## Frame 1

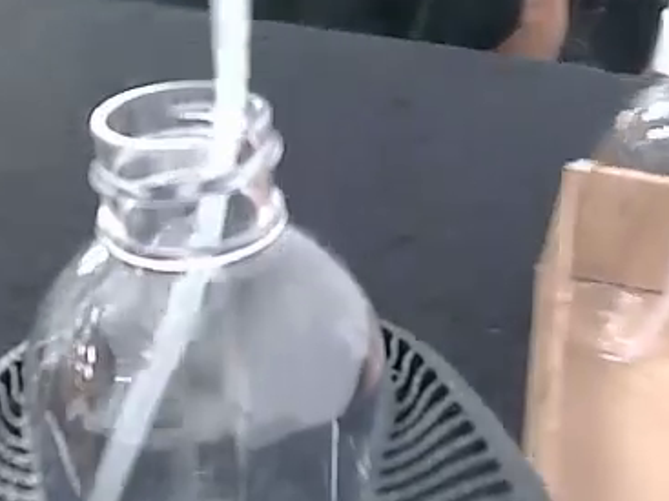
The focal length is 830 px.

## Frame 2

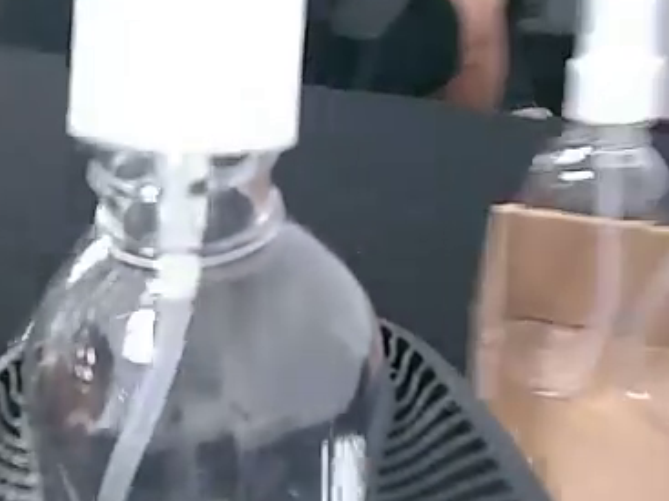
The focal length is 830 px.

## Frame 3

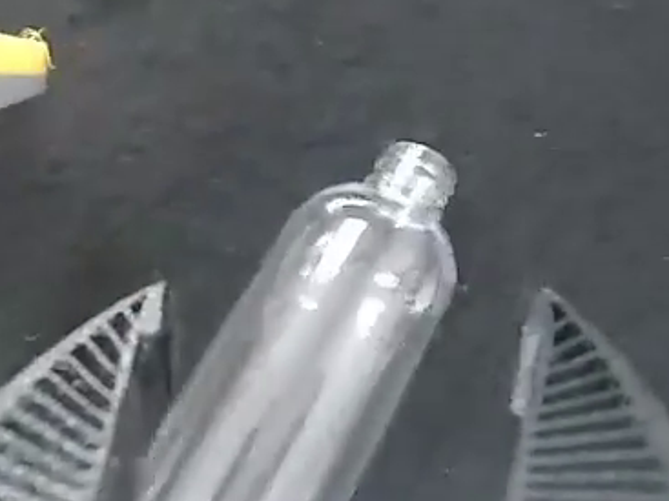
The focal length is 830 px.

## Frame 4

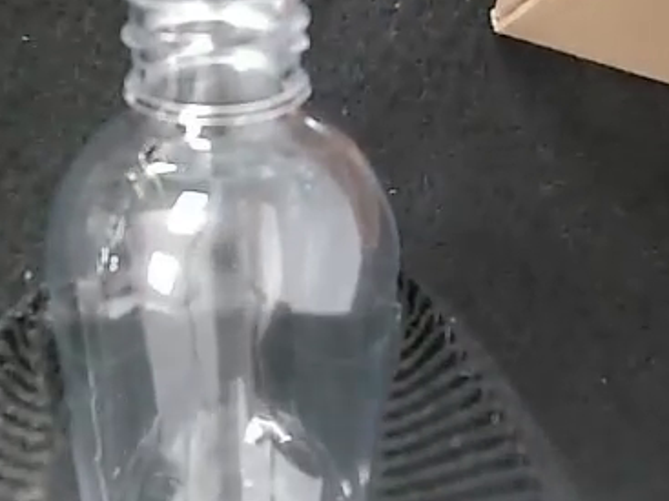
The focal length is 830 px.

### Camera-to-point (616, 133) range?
~15.6 centimeters

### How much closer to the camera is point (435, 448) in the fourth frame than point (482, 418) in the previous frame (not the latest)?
10.7 centimeters

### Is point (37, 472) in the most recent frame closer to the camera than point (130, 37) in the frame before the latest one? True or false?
true

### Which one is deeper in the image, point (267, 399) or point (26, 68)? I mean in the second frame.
point (26, 68)

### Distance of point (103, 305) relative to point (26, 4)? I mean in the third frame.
~10.8 centimeters

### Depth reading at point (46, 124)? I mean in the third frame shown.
~23.9 centimeters

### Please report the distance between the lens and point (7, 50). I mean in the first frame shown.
~40.4 centimeters

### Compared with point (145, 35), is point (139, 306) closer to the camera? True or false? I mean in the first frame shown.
true

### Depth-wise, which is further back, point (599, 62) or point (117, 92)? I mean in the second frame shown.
point (599, 62)

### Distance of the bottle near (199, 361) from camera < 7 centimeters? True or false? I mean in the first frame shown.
false

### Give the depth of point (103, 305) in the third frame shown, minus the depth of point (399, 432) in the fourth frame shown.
11.9 centimeters

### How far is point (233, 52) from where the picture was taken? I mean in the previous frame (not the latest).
~24.4 centimeters

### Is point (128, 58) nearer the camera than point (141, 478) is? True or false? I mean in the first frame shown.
false

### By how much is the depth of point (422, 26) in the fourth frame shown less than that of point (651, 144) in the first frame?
11.3 centimeters

